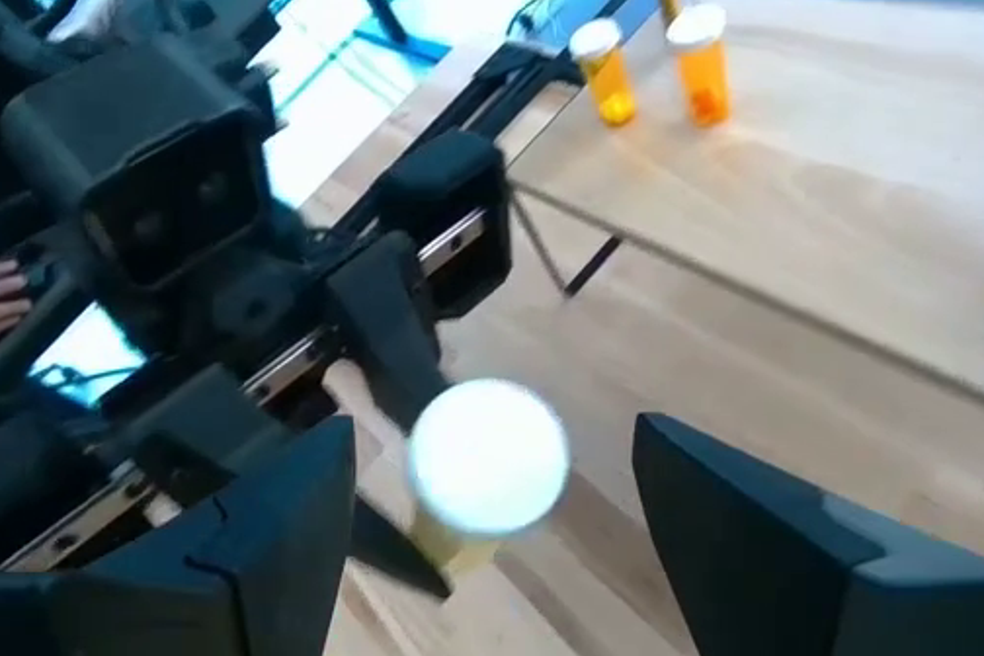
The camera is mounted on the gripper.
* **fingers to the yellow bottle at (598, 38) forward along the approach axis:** 0.302 meters
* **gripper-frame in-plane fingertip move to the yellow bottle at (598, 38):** right 0.077 meters and up 0.085 meters
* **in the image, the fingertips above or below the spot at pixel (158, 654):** above
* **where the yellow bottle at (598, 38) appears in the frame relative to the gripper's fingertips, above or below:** above
